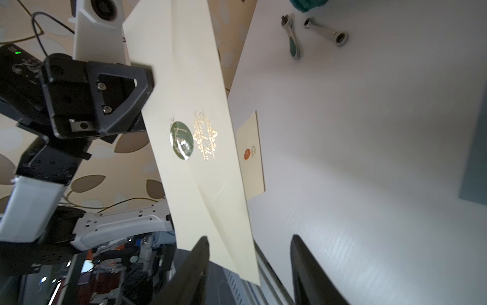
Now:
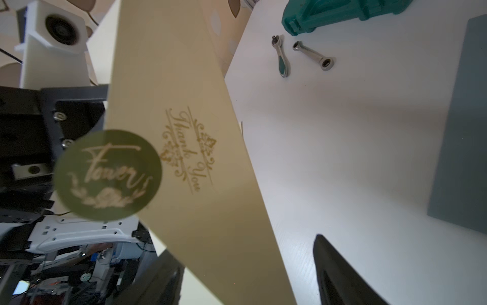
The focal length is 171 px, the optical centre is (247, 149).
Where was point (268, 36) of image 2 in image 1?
[277, 17]
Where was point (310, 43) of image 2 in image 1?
[322, 18]
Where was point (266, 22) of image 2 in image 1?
[274, 3]
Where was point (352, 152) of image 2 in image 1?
[371, 133]
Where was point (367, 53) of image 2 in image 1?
[387, 20]
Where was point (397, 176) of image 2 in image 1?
[422, 155]
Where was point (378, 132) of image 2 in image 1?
[399, 108]
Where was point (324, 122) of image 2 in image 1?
[340, 103]
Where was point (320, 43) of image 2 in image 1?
[333, 16]
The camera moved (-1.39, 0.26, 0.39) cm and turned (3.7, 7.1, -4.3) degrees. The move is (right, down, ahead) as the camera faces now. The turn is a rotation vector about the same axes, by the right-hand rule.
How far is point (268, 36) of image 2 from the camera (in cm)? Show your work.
In image 1: (277, 17)
Lens distortion: small, but non-square pixels can throw off triangulation
Estimated depth ≈ 51.9 cm
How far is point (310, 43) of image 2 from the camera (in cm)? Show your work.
In image 1: (322, 18)
Lens distortion: small, but non-square pixels can throw off triangulation
Estimated depth ≈ 37.3 cm
